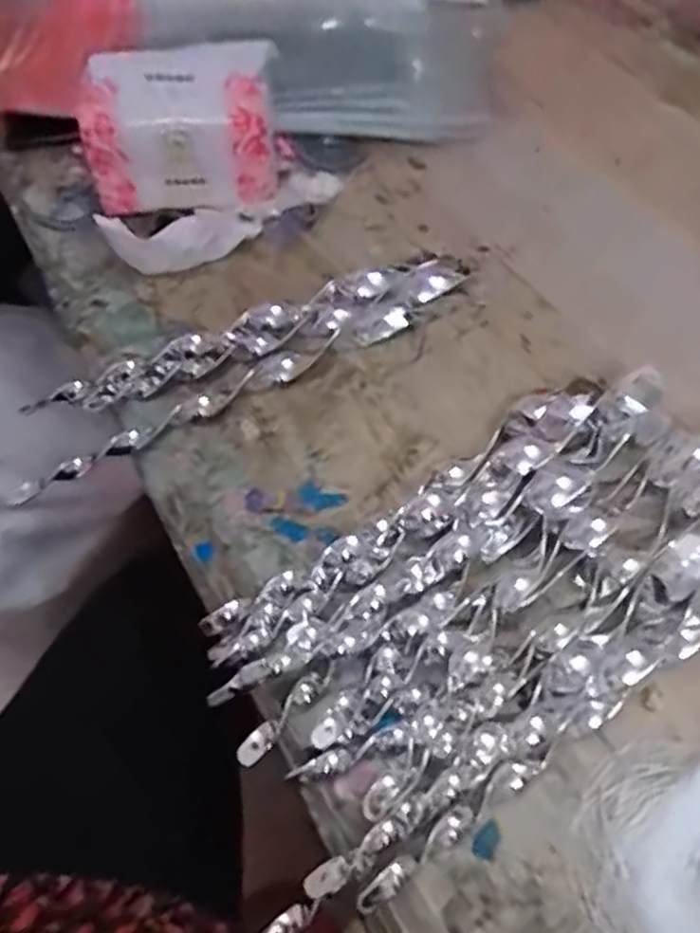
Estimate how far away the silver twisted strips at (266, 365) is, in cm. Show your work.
Endpoints: (19, 486), (458, 285)
True size ≈ 32.2 cm
Apparent size = √((458 - 19)² + (486 - 285)²) = 483 px
Focal length ≈ 700 px
Distance = focal length · true size / apparent size = 700 · 32.2 / 483 = 46.7 cm
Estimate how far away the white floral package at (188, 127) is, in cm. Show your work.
Endpoints: (78, 127), (274, 127)
True size ≈ 14.7 cm
Apparent size = 274 - 78 = 196 px
Distance = focal length · true size / apparent size = 700 · 14.7 / 196 = 52.5 cm
